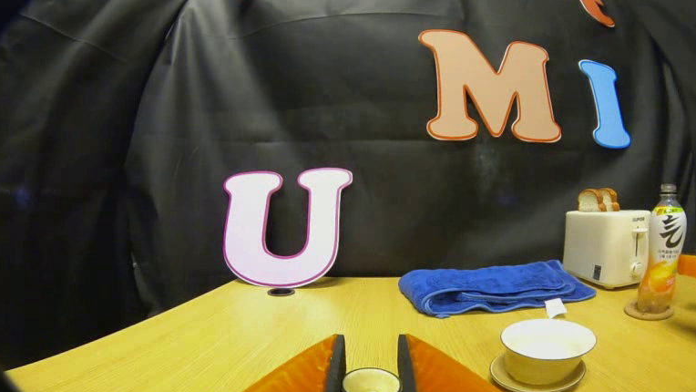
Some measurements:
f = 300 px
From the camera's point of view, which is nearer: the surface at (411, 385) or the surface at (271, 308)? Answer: the surface at (411, 385)
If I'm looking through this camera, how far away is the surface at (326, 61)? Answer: 61.8 centimeters
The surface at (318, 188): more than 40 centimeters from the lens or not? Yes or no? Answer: yes
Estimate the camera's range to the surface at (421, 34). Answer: 59.5 centimeters
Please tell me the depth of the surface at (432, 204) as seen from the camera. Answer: 61.7 centimeters
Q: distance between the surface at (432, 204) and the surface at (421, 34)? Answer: 47.3 centimeters
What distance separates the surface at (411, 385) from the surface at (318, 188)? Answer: 55.6 centimeters
